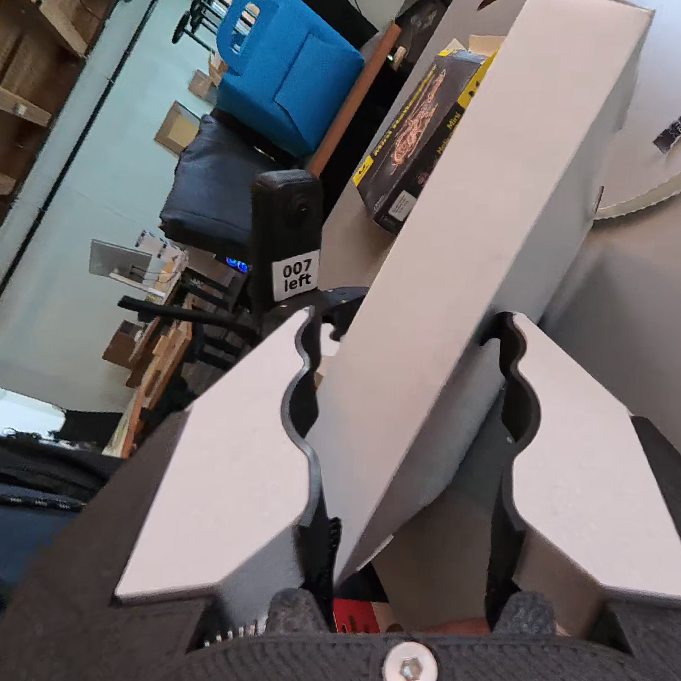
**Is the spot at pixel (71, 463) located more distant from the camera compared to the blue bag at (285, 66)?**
no

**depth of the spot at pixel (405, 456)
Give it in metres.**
0.139 metres

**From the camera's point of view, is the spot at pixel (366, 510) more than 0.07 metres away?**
yes

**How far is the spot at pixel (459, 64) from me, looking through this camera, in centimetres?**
49.5 centimetres

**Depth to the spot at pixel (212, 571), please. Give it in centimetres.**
6.6 centimetres

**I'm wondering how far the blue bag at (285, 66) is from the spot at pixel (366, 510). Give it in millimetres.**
1299 millimetres

